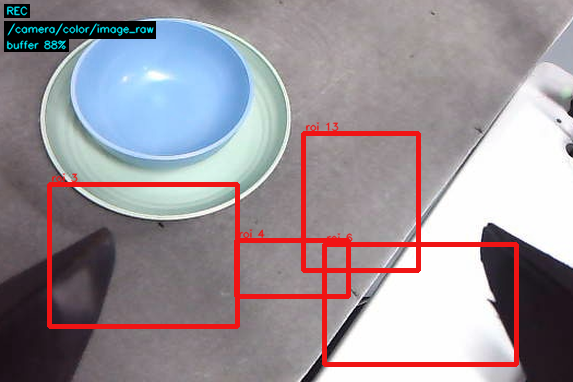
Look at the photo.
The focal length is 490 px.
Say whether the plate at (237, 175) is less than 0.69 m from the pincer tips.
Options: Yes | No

Yes

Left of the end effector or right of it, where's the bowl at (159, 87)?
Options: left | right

left

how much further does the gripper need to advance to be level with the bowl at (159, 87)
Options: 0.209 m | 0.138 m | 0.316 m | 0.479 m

0.316 m

